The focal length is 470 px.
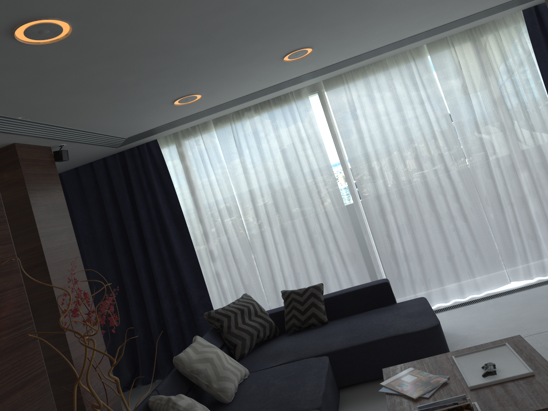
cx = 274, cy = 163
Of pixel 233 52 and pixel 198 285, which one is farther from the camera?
pixel 198 285

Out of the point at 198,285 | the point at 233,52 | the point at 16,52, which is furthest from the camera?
the point at 198,285

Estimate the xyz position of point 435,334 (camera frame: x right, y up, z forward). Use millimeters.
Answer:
(1158, -1223, 3383)

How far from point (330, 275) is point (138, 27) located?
344cm

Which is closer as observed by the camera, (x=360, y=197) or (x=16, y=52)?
(x=16, y=52)

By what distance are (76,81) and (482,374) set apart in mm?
2793

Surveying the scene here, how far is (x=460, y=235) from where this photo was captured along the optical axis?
15.5 feet

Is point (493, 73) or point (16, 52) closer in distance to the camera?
point (16, 52)

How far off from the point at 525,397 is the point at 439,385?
428 mm

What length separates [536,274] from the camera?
463 cm

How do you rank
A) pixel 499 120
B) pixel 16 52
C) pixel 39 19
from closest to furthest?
pixel 39 19, pixel 16 52, pixel 499 120

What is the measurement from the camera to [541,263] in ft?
15.0

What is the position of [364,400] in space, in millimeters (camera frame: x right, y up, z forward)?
(617, -1625, 3237)

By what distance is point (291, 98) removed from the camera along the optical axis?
16.9 feet

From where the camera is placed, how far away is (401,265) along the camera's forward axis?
15.9 ft

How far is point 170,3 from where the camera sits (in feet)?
7.65

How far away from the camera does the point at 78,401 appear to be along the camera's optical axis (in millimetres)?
3604

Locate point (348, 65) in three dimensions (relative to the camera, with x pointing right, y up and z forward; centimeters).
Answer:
(73, 96, 463)

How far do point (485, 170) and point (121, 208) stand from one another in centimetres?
389

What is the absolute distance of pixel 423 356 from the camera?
3385 millimetres

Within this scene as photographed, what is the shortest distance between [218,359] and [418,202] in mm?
2591

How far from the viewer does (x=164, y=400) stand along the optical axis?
2.58 metres

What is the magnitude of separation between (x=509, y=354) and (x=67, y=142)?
12.4ft
